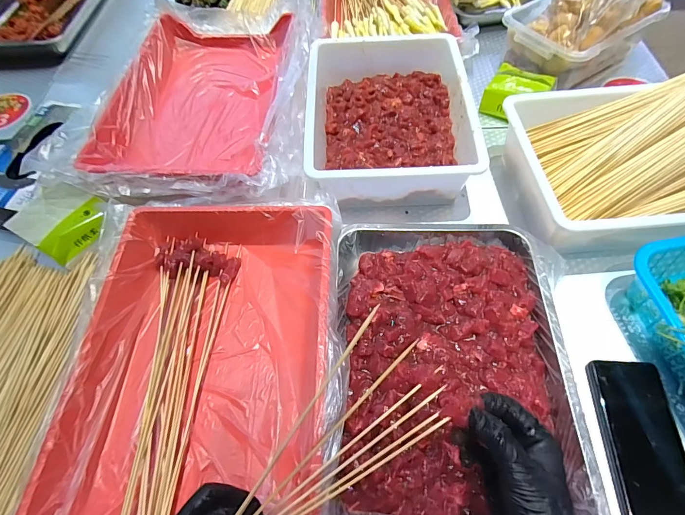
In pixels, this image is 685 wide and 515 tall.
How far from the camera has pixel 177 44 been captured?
0.711 m

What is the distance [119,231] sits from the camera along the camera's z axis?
45.7 centimetres

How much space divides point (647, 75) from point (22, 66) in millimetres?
1327

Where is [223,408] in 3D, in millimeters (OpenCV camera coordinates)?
(-129, 163, 397)

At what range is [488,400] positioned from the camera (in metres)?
0.288

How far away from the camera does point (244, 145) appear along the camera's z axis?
571 millimetres

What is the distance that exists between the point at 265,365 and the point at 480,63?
69.9 cm

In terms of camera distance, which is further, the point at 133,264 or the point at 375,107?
the point at 375,107

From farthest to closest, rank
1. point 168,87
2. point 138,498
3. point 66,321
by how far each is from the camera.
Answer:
point 168,87
point 66,321
point 138,498

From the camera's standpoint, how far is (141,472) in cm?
34.7

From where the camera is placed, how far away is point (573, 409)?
1.178 feet

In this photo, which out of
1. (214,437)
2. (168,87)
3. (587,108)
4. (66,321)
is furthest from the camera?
(168,87)

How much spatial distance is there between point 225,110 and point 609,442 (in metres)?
0.699

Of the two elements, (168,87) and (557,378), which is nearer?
(557,378)

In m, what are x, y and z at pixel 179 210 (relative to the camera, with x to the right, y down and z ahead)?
(-0.210, -0.061, 0.480)

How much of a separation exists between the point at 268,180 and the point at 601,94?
482 millimetres

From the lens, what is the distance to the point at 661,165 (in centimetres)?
42.2

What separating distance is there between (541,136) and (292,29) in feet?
1.460

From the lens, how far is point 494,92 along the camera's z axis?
0.618 metres

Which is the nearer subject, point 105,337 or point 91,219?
point 105,337

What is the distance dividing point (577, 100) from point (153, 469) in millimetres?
698

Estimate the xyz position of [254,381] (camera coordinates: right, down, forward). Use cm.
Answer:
(-9.8, 13.8, 41.0)

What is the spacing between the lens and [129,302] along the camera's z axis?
17.39 inches
